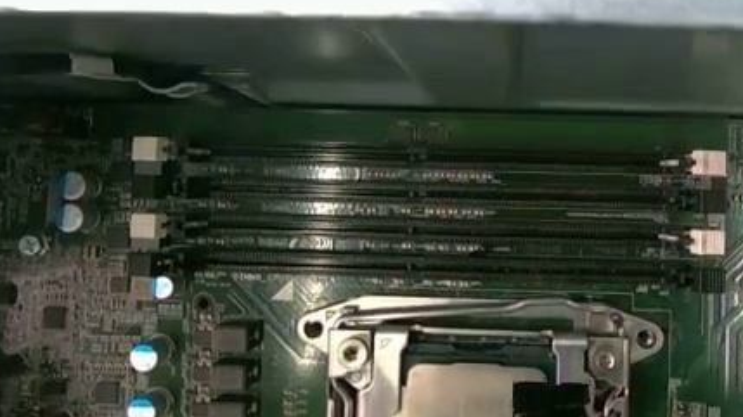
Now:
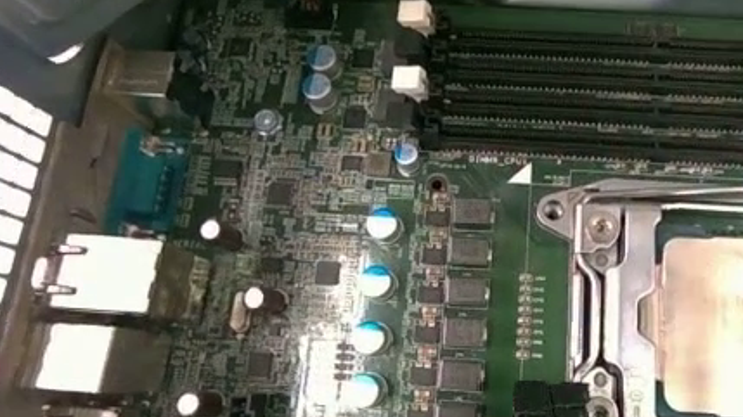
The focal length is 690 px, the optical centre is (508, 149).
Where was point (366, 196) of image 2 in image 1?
[137, 316]
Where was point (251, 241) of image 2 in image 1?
[33, 364]
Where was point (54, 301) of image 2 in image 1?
out of view
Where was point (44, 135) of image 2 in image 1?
out of view
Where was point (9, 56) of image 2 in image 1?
out of view
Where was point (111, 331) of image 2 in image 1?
out of view
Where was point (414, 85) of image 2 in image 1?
[152, 235]
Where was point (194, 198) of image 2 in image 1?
out of view
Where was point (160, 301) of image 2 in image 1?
out of view
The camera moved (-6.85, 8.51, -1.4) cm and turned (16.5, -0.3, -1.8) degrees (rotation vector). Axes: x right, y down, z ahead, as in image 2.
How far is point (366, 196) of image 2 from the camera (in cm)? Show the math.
In image 1: (137, 316)
Lens distortion: small
Corrected for the turn = (137, 316) rotated by (-16.5, 0.3, 1.8) degrees = (88, 534)
Parallax in y = 534 - 196 = 338 px
Pixels from centre = 534 - 149 = 385 px
Depth = (focal length * move down - pixels from centre * move ahead) / parallax = (690 * 8.51 - 385 * (-1.4)) / 338 = (5871.9 - (-539)) / 338 = 6410.9 / 338 = 19.0 cm
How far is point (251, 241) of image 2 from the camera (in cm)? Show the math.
In image 1: (33, 364)
Lens distortion: too large to triangulate
Estimated depth ~ 18.3 cm
